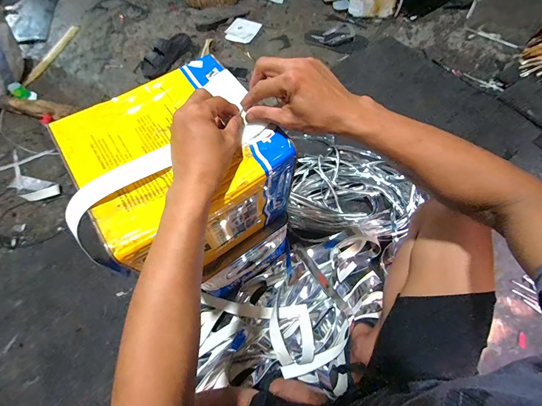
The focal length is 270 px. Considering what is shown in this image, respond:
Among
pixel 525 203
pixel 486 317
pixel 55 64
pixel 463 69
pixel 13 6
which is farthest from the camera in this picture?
pixel 13 6

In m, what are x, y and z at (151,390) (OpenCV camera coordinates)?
(-0.098, 0.155, 0.222)

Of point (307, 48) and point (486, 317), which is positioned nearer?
point (486, 317)

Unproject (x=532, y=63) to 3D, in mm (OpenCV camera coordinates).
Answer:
(904, -484, 931)

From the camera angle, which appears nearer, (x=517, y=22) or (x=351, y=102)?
(x=351, y=102)

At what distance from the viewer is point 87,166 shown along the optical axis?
33.8 cm

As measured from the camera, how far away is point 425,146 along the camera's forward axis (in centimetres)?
31.3

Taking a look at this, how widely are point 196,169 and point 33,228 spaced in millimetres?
830

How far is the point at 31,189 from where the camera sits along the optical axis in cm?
86.9

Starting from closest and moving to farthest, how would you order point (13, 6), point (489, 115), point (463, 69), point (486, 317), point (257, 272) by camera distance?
point (486, 317)
point (257, 272)
point (489, 115)
point (463, 69)
point (13, 6)

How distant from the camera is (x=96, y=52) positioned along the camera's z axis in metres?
1.183

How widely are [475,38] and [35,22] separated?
1.959 m

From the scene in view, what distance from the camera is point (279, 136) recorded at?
1.199 ft

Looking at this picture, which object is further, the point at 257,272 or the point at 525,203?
the point at 257,272

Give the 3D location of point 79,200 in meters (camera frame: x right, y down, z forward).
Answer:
(-0.227, -0.003, 0.319)

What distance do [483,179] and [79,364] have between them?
3.056ft

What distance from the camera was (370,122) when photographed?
12.40 inches

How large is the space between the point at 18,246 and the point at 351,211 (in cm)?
99.0

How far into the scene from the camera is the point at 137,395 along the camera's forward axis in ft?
0.718

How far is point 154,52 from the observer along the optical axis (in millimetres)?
1110

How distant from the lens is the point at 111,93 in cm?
108.3

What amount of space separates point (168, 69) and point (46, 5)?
815 mm

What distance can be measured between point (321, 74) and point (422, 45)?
41.18 inches
